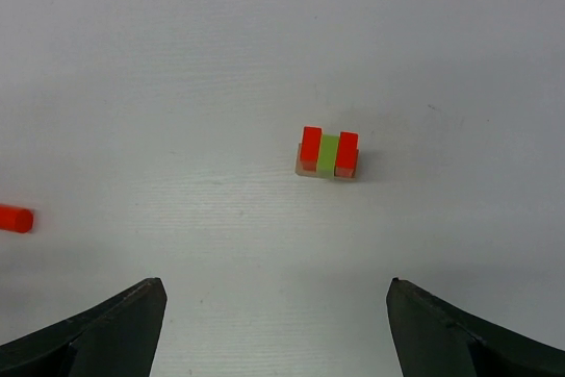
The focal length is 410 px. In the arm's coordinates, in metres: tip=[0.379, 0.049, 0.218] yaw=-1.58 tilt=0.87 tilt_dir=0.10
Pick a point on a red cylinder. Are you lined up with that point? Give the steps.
Red cylinder: at (4, 217)
Where the gripper would land if lowered vertically: (311, 254)
Error right in the image ≈ -0.289 m
Error up in the image ≈ 0.037 m
Image right, in the arm's axes = (cos(yaw), sin(yaw)) = (cos(-1.58), sin(-1.58)) = (-0.009, -1.000)
Image up, in the arm's axes = (-sin(yaw), cos(yaw)) = (1.000, -0.009)
Move = error right × image right + error up × image up = -0.289 × (-0.009, -1.000) + 0.037 × (1.000, -0.009) = (0.040, 0.289) m
Target = tip + move = (0.379, 0.049) + (0.040, 0.289) = (0.419, 0.338) m
Length of the move = √(0.040² + 0.289²) = 0.292 m
Lined up (within 0.02 m)? 0.292 ≥ 0.02, so no
